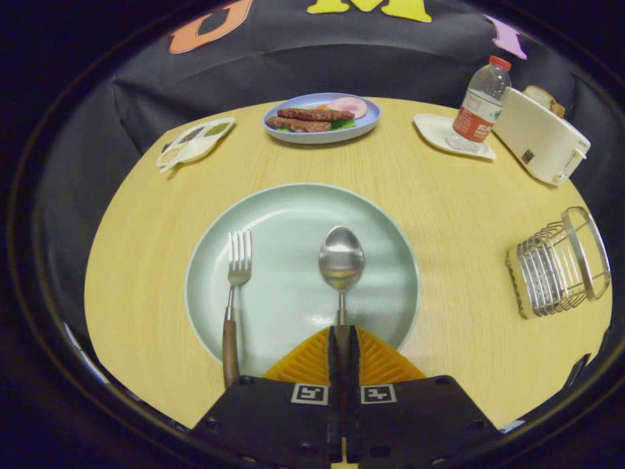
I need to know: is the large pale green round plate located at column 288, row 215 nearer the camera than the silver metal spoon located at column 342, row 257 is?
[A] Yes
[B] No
[B] No
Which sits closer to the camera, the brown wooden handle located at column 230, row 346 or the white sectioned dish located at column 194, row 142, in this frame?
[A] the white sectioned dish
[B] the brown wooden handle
[B] the brown wooden handle
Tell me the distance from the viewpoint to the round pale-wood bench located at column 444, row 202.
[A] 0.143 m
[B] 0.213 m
[B] 0.213 m
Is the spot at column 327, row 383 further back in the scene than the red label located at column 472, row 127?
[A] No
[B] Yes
[A] No
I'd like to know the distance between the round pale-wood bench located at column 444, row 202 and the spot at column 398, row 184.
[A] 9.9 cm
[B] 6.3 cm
[B] 6.3 cm
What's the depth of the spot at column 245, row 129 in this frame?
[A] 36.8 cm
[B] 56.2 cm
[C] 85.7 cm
[A] 36.8 cm
